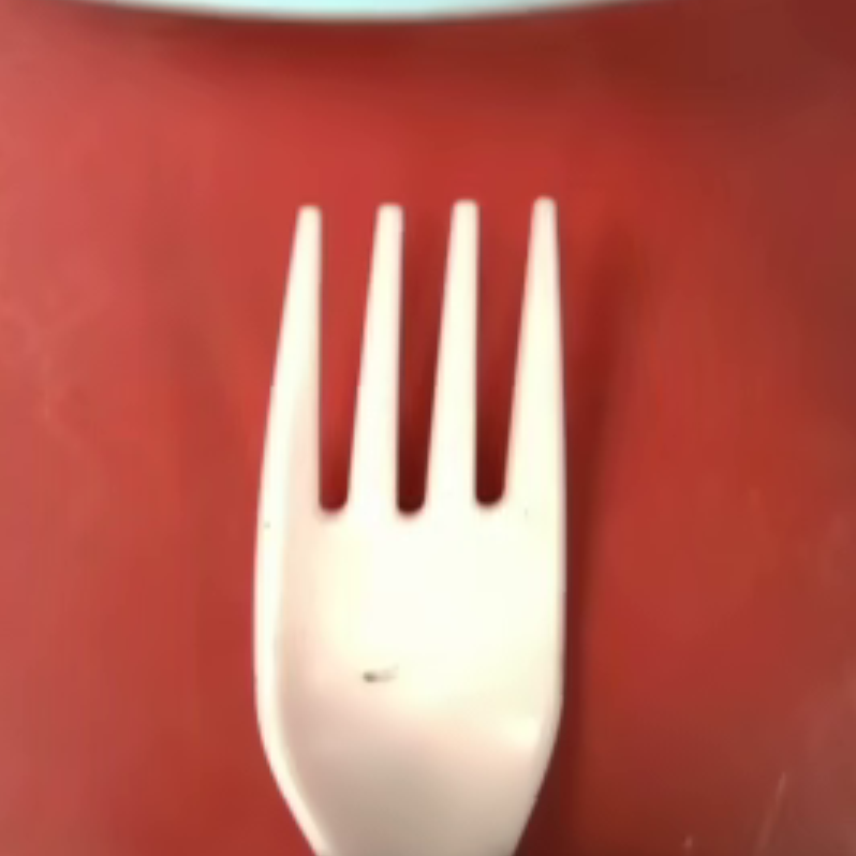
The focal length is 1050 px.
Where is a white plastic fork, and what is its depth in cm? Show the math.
Pixel: (407, 600)
Opposite edges: (255, 606), (561, 606)
Size in the image = 561 - 255 = 306 px
Physical size ~ 2.5 cm
Distance = focal length * physical size / size in the image = 1050 * 2.5 / 306 = 8.6 cm
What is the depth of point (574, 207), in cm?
8.3
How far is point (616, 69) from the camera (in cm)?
8.1
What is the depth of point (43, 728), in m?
0.10
